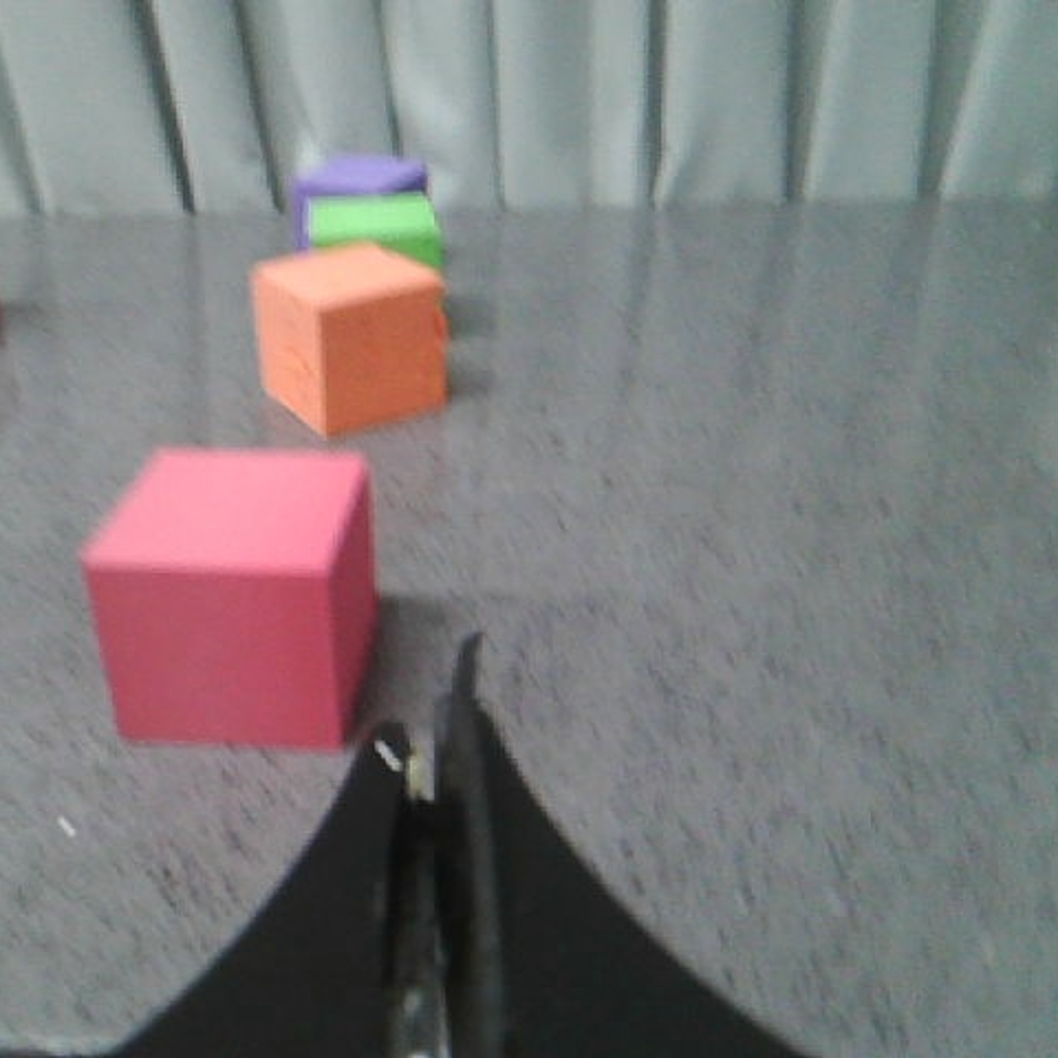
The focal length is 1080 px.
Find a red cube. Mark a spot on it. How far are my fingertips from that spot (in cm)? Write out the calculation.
Where the fingertips would meet: pixel (437, 801), depth ~ 11.7 cm
Red cube: pixel (228, 571), depth ~ 26.2 cm
Forward = object depth - fingertip depth = 26.2 - 11.7 = 14.5 cm
Right of the fingertips ~ -4.7 cm
Down from the fingertips ~ -1.5 cm
Total distance = sqrt(forward**2 + right**2 + down**2) = sqrt(14.5**2 + (-4.7)**2 + (-1.5)**2) = 15.3 cm
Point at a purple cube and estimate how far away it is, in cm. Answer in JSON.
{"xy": [351, 175], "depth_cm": 61.0}
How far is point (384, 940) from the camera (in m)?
0.075
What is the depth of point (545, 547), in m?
0.373
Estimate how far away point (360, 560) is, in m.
0.303
